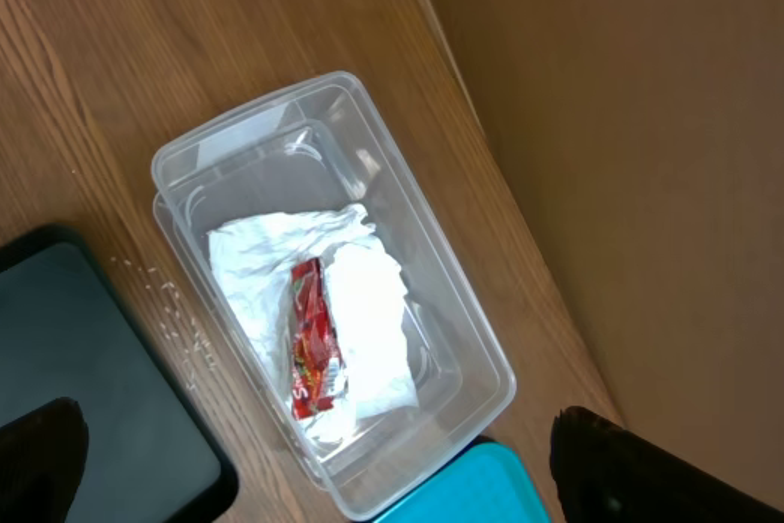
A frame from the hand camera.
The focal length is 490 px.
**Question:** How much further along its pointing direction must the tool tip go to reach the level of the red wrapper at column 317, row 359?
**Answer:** 26.1 cm ahead.

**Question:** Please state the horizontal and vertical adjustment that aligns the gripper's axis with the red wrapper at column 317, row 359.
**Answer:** You'd move 0.4 cm to the left and 19.0 cm down.

